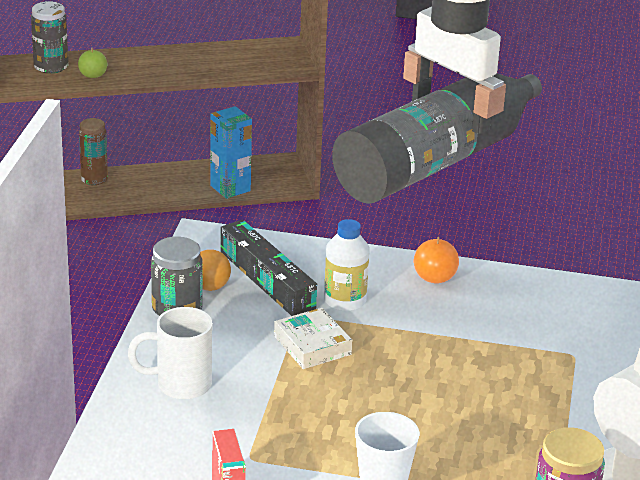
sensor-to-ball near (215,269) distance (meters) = 2.32
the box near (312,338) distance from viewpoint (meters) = 2.22
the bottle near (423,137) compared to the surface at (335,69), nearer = bottle near (423,137)
